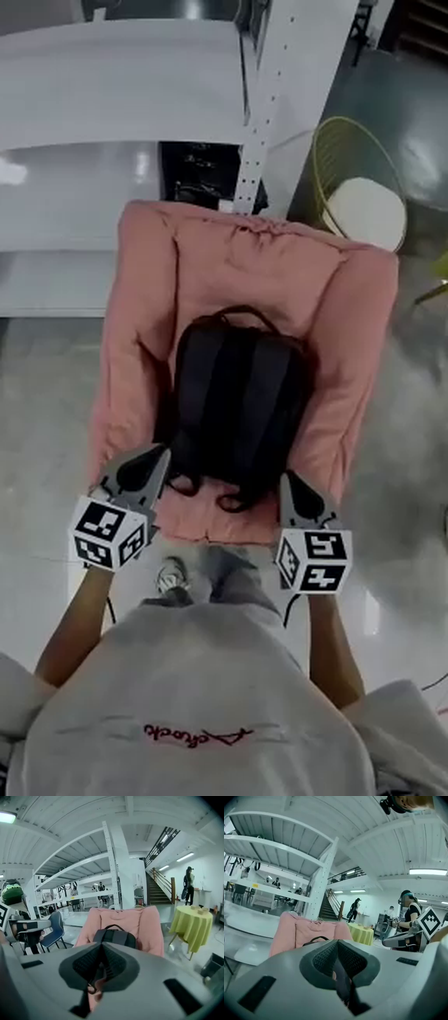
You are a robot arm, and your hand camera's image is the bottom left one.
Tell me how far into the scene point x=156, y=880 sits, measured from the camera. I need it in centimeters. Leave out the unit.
401.1
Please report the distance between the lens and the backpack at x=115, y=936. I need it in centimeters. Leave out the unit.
36.6
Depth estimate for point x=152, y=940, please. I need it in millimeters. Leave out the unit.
370
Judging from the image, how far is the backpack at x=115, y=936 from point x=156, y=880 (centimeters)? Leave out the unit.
511.4
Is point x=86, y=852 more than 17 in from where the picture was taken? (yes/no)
yes
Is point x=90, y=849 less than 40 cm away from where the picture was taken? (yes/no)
no
